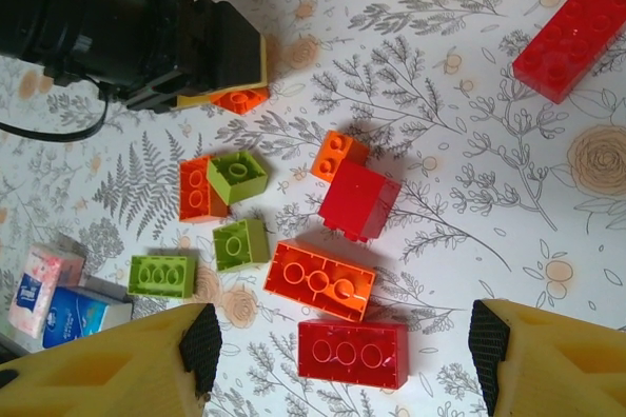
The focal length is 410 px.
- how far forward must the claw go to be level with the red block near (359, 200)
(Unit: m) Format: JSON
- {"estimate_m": 0.142}
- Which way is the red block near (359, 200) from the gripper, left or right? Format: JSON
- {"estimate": "right"}
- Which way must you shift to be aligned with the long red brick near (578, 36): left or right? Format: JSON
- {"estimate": "right"}
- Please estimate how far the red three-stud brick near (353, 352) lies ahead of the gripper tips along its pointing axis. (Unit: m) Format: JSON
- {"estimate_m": 0.099}
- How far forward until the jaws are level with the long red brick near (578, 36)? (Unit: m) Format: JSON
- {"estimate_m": 0.158}
